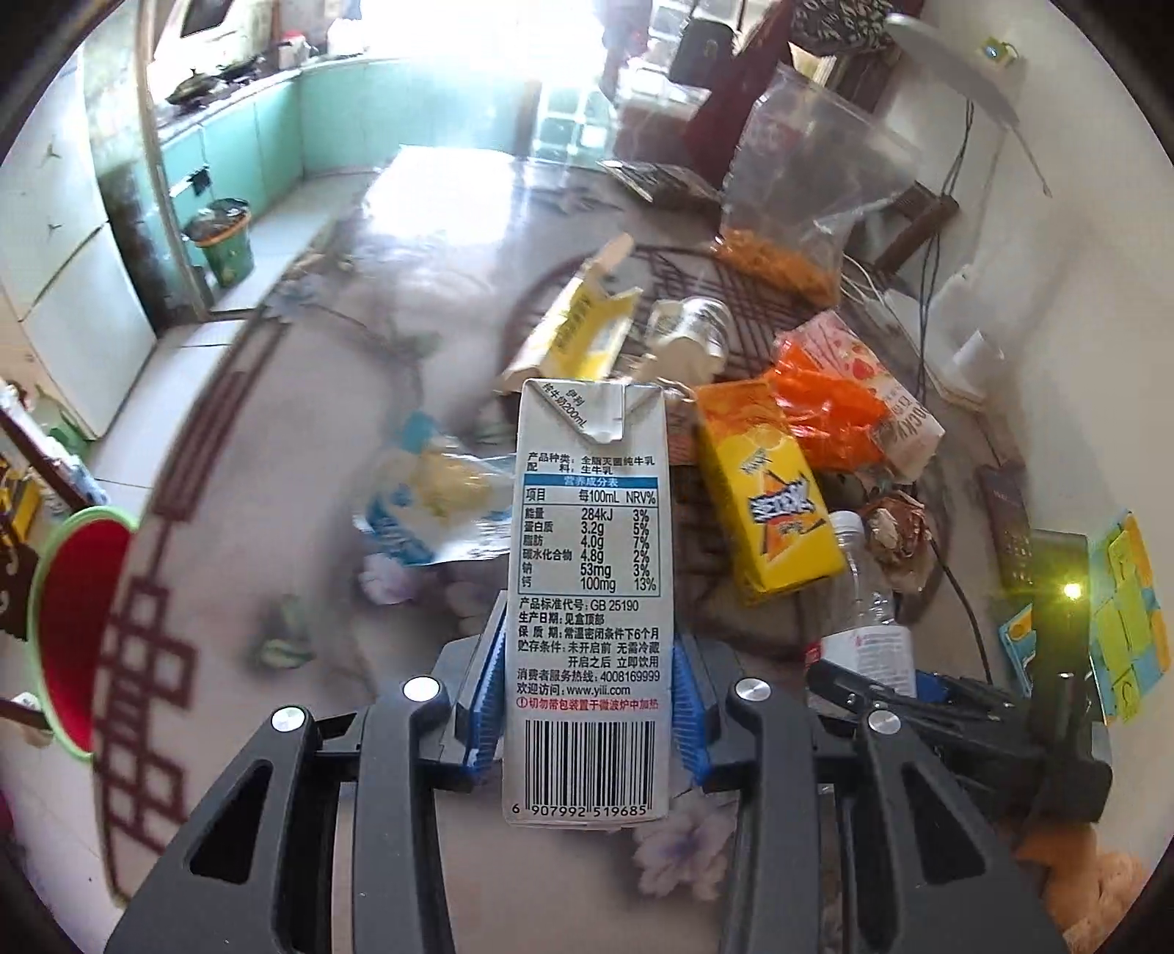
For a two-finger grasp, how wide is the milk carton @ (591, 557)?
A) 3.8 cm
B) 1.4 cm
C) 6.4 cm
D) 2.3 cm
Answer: A) 3.8 cm
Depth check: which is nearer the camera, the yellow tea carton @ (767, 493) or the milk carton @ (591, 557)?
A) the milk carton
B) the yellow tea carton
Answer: A) the milk carton
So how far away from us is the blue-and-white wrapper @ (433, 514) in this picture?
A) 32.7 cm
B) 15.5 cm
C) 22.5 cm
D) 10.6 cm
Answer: C) 22.5 cm
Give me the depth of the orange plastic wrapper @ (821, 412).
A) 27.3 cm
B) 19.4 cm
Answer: A) 27.3 cm
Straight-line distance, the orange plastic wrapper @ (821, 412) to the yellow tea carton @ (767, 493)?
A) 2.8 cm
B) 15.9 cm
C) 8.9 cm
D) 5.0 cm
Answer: C) 8.9 cm
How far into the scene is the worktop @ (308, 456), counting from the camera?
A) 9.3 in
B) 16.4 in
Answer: A) 9.3 in
